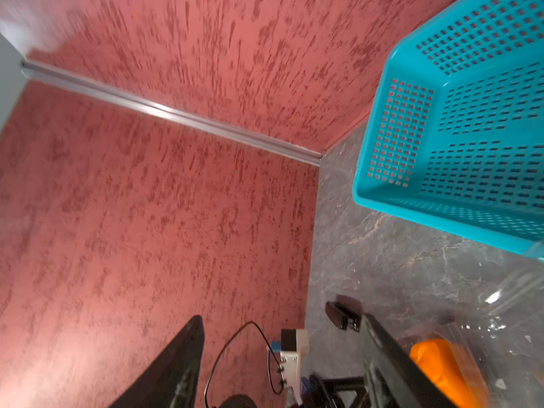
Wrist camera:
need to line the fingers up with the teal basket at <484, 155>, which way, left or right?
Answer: Compared with the jaws, the teal basket at <484, 155> is off to the right.
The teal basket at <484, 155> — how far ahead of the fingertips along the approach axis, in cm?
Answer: Only counting the approach direction, the teal basket at <484, 155> is forward of the fingertip plane by 24.6 cm.
